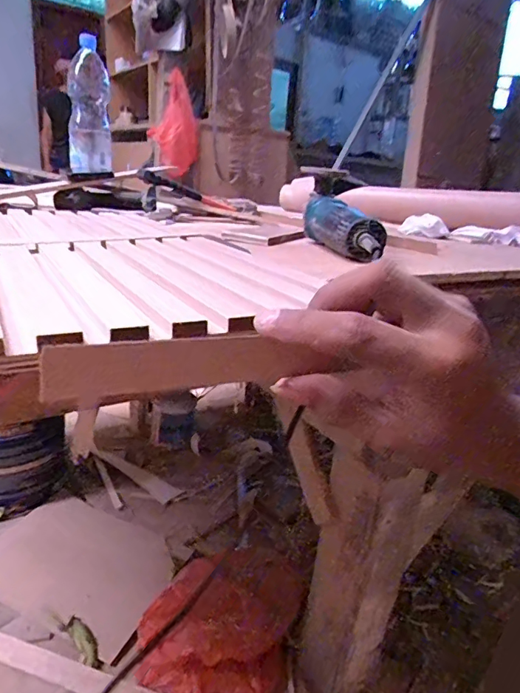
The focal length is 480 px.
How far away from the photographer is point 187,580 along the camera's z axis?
1.04 meters

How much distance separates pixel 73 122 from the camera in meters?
1.08

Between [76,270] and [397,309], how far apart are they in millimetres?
340

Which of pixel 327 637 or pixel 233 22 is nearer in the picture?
pixel 327 637

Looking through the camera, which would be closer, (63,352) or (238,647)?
(63,352)

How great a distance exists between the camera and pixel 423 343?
0.691 ft

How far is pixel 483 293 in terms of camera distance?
65.8cm

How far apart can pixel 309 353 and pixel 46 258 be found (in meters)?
0.31

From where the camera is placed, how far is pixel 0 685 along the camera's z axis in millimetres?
894

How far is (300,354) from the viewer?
0.22 m

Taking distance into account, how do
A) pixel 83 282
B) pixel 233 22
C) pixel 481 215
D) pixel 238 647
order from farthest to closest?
pixel 233 22 > pixel 481 215 > pixel 238 647 > pixel 83 282

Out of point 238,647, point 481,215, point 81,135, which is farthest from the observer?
point 481,215

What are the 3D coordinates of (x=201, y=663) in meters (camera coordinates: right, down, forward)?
(-0.111, 0.599, 0.897)

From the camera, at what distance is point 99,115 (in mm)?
1065

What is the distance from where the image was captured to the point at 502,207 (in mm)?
1402

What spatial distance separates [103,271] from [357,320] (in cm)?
33.4

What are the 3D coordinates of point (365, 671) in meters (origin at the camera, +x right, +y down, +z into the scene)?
(0.214, 0.654, 0.959)

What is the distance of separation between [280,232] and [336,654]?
0.87 m

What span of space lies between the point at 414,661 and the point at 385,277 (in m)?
1.09

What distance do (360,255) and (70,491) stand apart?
3.731 feet

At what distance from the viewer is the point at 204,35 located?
2473mm

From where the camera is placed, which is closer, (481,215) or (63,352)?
(63,352)

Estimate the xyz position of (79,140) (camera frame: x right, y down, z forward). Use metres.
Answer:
(-0.409, -0.468, 1.077)
